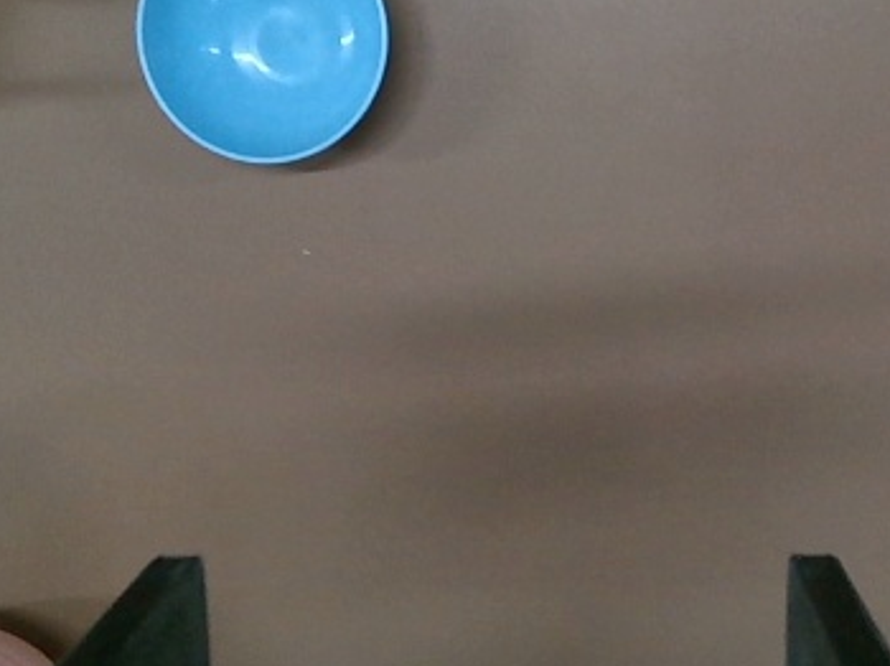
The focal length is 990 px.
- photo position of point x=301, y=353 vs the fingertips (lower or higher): higher
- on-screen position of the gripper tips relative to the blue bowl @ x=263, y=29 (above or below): below
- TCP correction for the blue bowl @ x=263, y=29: left: 159mm, up: 126mm
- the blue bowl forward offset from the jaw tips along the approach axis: 401mm
